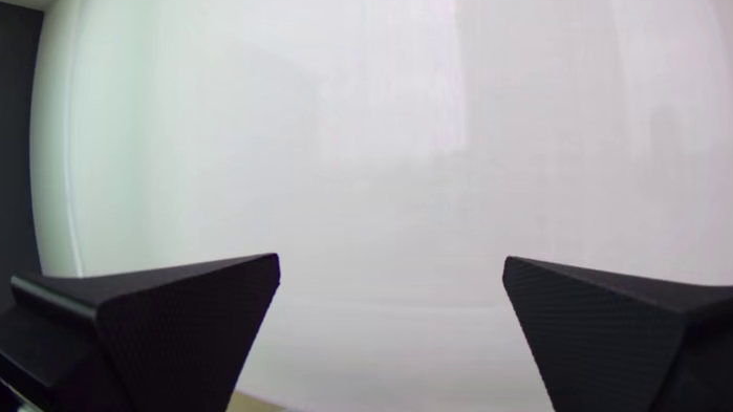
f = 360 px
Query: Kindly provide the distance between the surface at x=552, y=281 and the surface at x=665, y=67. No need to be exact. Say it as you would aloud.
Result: fifty-three centimetres
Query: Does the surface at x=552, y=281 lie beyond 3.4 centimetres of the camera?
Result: yes
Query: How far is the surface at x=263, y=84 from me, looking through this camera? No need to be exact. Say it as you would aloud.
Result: fifty-eight centimetres
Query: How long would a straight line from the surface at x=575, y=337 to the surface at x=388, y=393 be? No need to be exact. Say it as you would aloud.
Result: fifty-seven centimetres
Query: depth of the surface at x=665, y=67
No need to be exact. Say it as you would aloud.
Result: thirty-six centimetres
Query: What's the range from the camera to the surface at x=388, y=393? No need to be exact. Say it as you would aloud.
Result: fifty-six centimetres
